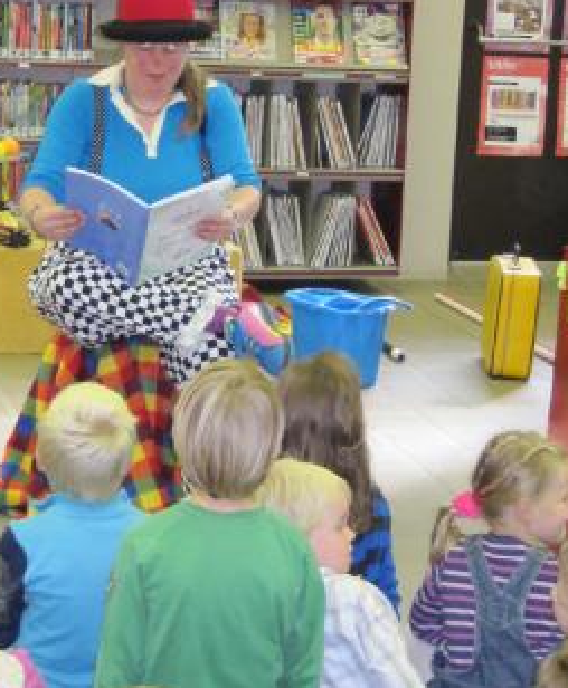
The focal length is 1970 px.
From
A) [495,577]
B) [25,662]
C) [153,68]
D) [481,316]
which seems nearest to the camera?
[25,662]

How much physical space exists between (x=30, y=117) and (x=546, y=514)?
5407 mm

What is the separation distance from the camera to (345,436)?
3677mm

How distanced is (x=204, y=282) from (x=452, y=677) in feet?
5.20

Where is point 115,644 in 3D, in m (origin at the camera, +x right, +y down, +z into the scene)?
(-0.27, 0.48, 3.12)

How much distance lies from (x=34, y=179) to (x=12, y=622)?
1606 mm

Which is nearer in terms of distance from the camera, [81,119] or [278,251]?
[81,119]

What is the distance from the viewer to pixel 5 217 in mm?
7388

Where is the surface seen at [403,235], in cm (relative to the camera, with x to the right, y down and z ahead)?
(56, -51, 932)

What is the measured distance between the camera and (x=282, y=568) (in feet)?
10.2

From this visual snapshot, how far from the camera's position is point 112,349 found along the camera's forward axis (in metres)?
4.96

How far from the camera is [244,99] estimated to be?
28.9 feet

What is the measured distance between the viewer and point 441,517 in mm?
3683

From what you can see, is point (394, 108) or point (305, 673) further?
point (394, 108)

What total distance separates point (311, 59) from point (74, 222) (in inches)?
169

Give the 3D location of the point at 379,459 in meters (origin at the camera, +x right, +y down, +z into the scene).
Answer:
(0.30, 0.36, 6.22)

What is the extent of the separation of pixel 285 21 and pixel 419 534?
401 cm

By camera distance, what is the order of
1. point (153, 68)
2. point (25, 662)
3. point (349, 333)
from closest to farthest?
1. point (25, 662)
2. point (153, 68)
3. point (349, 333)

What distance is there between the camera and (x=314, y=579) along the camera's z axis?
3.16 metres

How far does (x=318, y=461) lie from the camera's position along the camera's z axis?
3.69 m

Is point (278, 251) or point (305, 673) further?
point (278, 251)

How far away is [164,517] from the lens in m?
3.14

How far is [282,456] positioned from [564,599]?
0.68 meters
